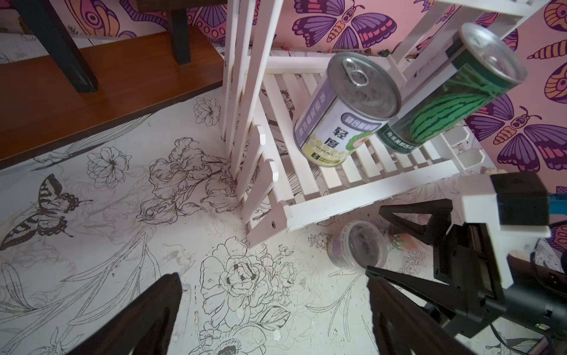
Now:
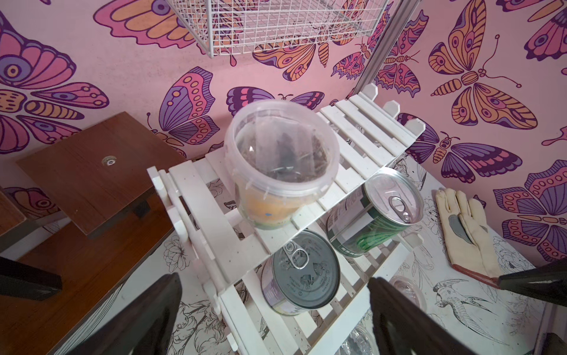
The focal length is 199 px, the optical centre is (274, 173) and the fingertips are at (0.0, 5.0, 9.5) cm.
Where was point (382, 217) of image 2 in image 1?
[473, 64]
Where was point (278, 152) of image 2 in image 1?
out of view
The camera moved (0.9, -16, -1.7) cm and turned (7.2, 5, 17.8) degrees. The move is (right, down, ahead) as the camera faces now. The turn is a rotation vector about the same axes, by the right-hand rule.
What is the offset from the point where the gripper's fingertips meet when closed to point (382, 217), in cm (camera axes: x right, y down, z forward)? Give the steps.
In image 1: (473, 64)
Lens distortion: small
With the camera's turn undone = (473, 64) rotated by (-7.2, -5, -17.8) degrees = (397, 56)
Disparity in y = 56 − 217 = -161 px
Pixels from centre = 56 − 173 = -117 px
Depth = (focal length × move down − pixels from centre × move ahead) ÷ disparity = (199 × (-16) − (-117) × (-1.7)) ÷ (-161) = (-3184 − 198.9) ÷ (-161) = -3382.9 ÷ (-161) = 21.0 cm
Right of the camera ≈ 11.4 cm
Down from the camera ≈ 4.4 cm
From the fingertips = (right, down, depth) − fingertips = (11.4, 4.4, 21.0) − (0.0, 5.0, 9.5) = (11.4, -0.6, 11.5) cm
Between the fingers? no
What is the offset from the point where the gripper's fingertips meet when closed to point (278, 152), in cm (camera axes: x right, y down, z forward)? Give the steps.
In image 1: out of view, so can't triangulate
Depth ≈ 11.7 cm
Right of the camera = (x − centre x) × depth ÷ focal length = (278 − 274) × 11.7 ÷ 199 = 0.2 cm
Down from the camera = (y − centre y) × depth ÷ focal length = (152 − 173) × 11.7 ÷ 199 = -1.2 cm
From the fingertips = (right, down, depth) − fingertips = (0.2, -1.2, 11.7) − (0.0, 5.0, 9.5) = (0.2, -6.2, 2.2) cm
Between the fingers? no
